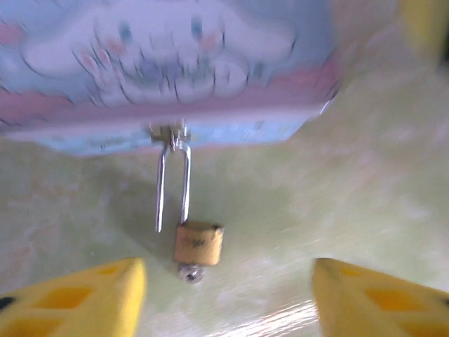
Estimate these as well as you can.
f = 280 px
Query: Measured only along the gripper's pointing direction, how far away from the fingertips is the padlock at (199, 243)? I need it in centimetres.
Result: 6.1 cm
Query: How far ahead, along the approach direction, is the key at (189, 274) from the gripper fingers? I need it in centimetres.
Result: 6.0 cm
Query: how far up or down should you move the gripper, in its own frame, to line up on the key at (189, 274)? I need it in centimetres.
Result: Down by 8.2 cm
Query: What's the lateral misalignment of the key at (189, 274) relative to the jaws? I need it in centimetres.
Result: Left by 2.6 cm
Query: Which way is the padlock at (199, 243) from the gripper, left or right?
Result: Left
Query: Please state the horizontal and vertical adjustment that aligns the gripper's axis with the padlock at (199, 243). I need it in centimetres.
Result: Left by 1.8 cm, then down by 5.5 cm
